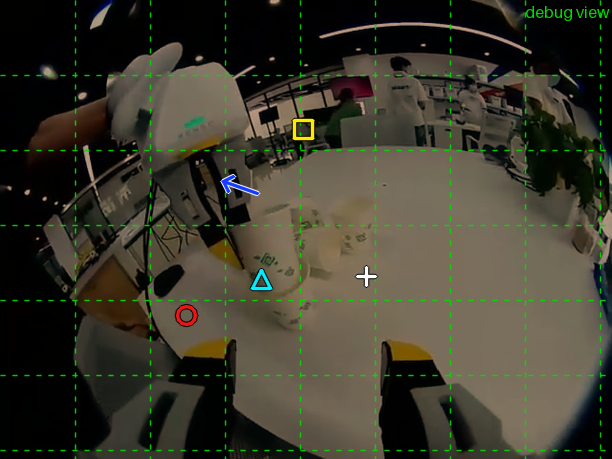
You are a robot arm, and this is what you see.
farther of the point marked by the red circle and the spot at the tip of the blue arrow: The point marked by the red circle.
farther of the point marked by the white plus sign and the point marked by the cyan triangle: The point marked by the white plus sign.
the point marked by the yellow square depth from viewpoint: 2.17 meters.
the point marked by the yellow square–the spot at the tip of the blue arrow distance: 2.43 meters.
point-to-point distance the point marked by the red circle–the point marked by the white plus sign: 0.33 meters.
